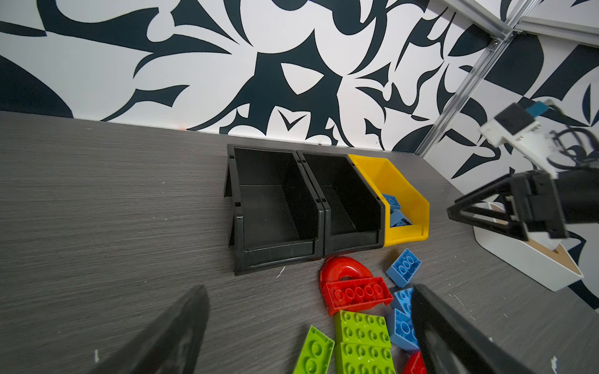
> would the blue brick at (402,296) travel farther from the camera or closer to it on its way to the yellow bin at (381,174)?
Farther
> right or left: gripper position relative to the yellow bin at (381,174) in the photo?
Left
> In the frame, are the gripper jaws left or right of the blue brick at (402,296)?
Left
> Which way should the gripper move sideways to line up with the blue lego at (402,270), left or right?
Right
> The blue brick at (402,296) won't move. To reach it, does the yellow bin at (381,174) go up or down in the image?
Down
